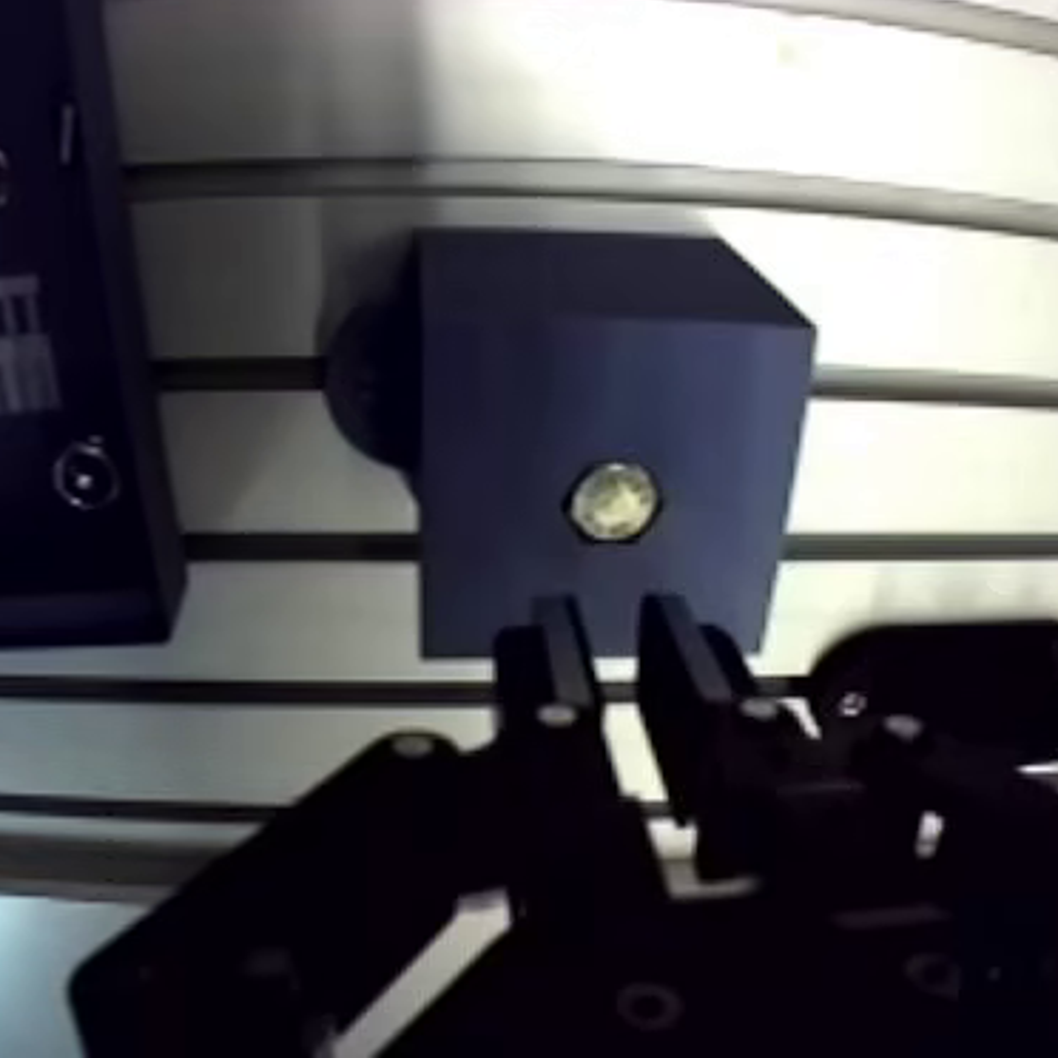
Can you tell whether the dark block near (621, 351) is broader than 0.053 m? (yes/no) Yes.
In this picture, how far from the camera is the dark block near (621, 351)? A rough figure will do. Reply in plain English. The estimated depth of the dark block near (621, 351) from the camera is 0.19 m.
